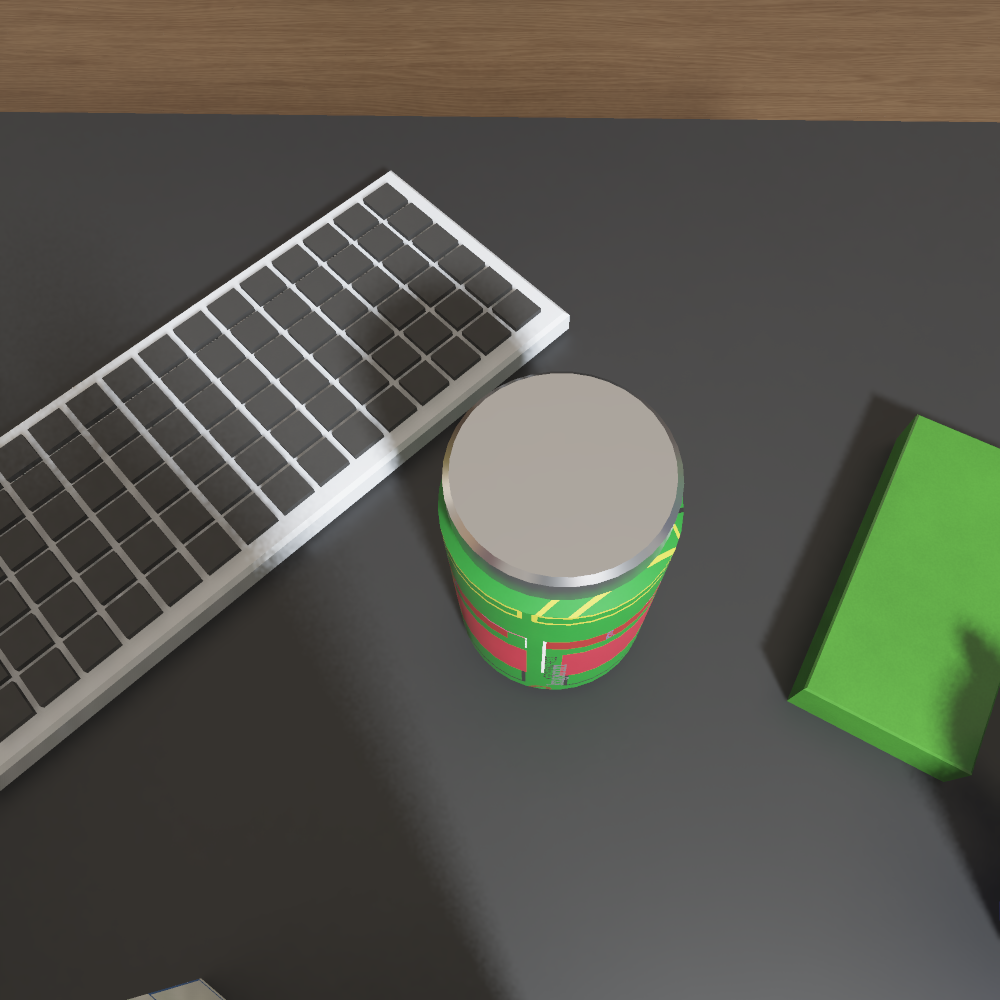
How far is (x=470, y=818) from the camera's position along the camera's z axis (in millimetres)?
302

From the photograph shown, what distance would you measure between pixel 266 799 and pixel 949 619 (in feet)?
0.865

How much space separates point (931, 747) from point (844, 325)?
0.199 meters

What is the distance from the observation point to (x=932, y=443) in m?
0.336

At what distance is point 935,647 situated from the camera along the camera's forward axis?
0.987 ft

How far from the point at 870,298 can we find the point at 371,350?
0.788ft

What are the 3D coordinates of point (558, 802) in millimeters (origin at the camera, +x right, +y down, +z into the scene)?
(22, 112, 304)

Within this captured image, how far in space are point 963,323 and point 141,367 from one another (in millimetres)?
384

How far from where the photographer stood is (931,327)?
388 millimetres

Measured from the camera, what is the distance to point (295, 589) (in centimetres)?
34.2

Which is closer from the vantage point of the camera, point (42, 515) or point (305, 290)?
point (42, 515)

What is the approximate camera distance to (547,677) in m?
0.297

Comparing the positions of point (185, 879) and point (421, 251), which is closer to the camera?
point (185, 879)

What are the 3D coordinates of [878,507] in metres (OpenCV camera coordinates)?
(0.151, 0.003, 0.326)

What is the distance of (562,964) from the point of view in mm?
281

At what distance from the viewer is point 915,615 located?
30.6 centimetres

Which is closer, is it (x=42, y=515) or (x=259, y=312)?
(x=42, y=515)
